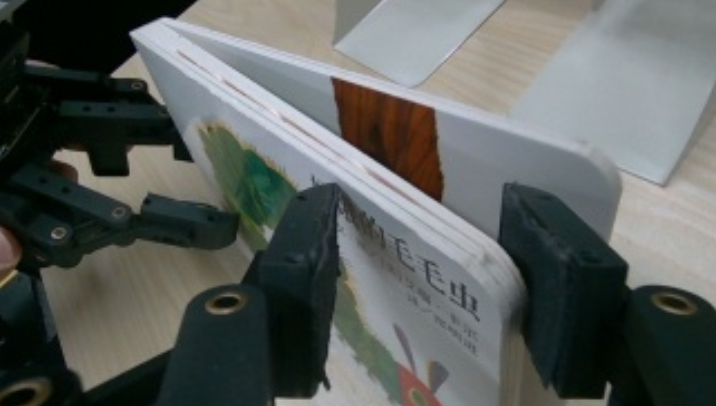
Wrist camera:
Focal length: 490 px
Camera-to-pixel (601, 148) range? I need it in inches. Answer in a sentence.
It's about 8.8 inches away.
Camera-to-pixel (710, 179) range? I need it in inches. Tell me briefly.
Roughly 7.7 inches from the viewpoint.
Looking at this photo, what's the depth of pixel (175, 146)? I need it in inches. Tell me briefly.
About 9.9 inches.
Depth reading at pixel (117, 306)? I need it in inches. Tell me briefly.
Around 11.7 inches.
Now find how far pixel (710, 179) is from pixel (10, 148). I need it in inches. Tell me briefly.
Roughly 11.5 inches.
